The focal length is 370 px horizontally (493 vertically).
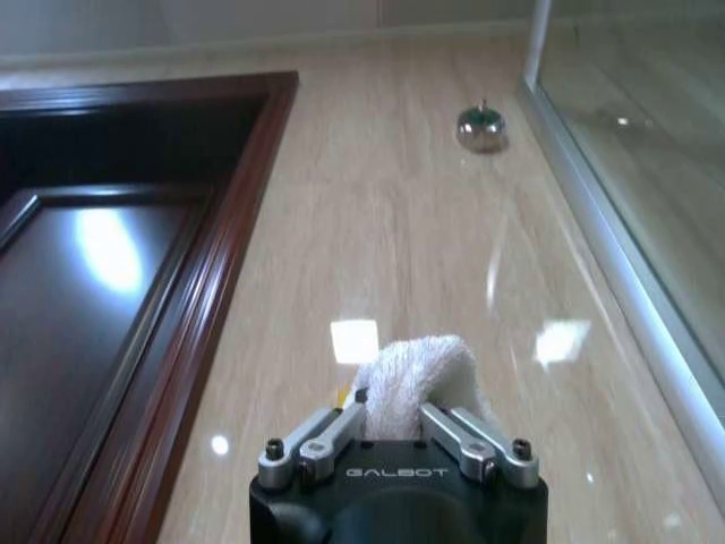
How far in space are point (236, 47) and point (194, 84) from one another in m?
0.23

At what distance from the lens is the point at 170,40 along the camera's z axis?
112.0 cm

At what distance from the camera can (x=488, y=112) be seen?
703mm

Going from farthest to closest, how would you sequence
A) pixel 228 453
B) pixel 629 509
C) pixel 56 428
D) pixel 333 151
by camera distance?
pixel 333 151
pixel 56 428
pixel 228 453
pixel 629 509

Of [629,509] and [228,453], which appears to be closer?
[629,509]

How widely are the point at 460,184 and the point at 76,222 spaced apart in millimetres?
869

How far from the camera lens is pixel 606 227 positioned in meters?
0.49

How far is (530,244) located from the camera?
533 mm

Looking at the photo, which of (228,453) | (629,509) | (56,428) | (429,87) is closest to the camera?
(629,509)

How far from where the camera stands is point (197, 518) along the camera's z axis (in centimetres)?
35.8

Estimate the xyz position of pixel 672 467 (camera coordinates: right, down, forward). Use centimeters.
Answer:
(28.2, 13.0, 34.3)

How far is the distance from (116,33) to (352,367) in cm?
119.5

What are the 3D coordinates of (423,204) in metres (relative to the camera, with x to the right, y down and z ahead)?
(0.091, -0.091, 0.604)

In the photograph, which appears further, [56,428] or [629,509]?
[56,428]

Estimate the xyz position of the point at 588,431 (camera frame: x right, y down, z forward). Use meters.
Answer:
(0.221, 0.114, 0.370)

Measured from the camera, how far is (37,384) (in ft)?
1.98

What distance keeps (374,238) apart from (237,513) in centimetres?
33.3

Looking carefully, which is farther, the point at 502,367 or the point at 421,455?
the point at 502,367

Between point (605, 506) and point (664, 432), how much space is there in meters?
0.10

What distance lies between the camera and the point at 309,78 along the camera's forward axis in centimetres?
94.3

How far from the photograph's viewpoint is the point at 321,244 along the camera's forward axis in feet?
1.88

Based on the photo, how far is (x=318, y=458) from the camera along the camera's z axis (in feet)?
0.46

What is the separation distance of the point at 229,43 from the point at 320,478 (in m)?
1.20
